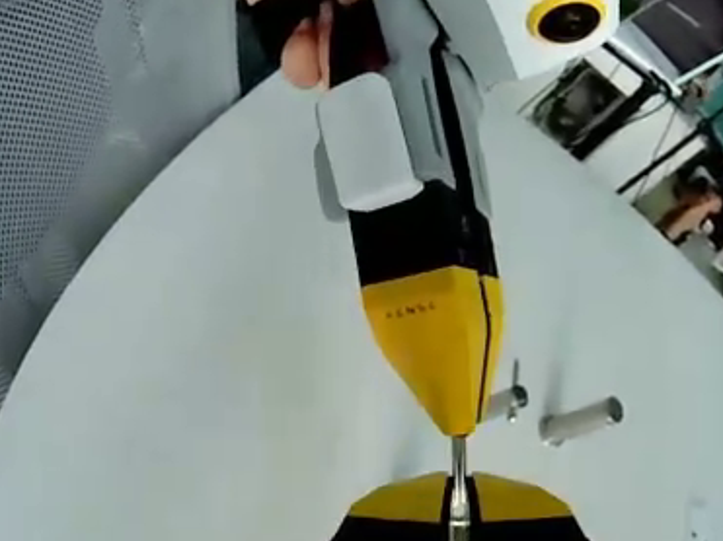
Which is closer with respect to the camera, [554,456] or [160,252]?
[160,252]

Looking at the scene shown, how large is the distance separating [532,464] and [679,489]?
0.22m

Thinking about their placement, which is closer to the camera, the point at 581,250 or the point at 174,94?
the point at 174,94

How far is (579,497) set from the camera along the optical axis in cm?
24.6

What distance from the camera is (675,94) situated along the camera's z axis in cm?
44.8

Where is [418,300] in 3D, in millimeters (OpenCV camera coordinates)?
(13, 7, 97)

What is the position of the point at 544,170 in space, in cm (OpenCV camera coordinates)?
(21.9, -12.6, 46.0)

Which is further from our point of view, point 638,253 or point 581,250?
point 638,253

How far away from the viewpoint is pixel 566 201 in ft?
1.46

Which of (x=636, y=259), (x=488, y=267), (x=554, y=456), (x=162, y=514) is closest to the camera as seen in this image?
(x=488, y=267)

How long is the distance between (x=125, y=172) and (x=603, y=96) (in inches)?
93.77

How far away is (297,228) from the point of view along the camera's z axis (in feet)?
0.91

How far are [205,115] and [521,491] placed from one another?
1.063 feet

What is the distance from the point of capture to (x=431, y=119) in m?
0.10

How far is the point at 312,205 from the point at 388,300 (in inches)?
8.00

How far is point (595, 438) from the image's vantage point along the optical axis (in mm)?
281

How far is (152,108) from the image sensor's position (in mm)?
264

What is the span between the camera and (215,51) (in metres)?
0.29

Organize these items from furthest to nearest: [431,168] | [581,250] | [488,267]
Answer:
[581,250], [488,267], [431,168]

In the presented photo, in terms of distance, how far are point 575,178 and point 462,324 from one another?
0.49 metres

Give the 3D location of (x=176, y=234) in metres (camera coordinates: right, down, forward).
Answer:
(-0.116, -0.023, 0.239)

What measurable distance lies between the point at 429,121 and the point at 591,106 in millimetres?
2442

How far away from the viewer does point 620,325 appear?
0.37 metres
